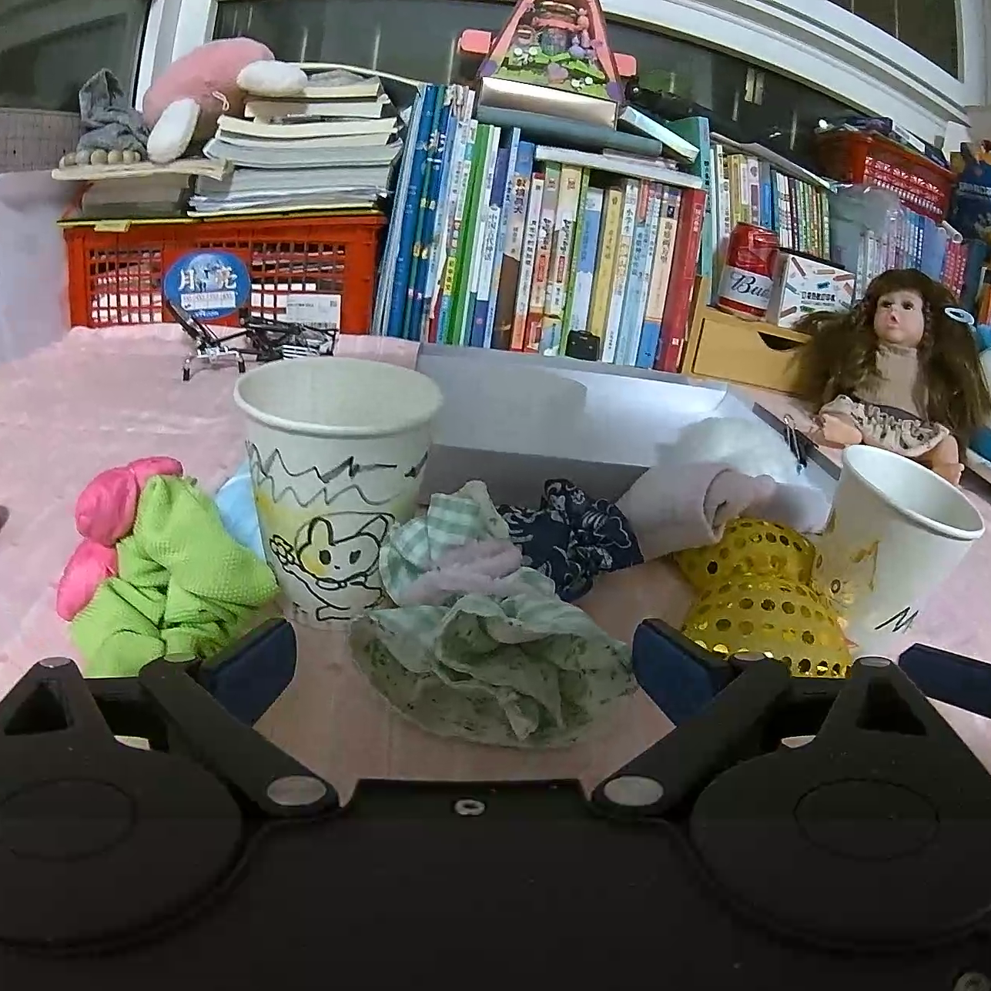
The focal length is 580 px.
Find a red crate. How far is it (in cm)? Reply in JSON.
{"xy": [226, 270], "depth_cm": 55.2}
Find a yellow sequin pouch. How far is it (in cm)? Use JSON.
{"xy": [758, 609], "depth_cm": 20.6}
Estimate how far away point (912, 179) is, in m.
0.56
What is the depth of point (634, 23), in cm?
61.5
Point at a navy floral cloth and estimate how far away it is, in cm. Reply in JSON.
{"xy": [577, 532], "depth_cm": 24.7}
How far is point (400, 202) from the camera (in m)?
0.55
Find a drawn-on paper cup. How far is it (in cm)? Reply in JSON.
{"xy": [338, 478], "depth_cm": 17.9}
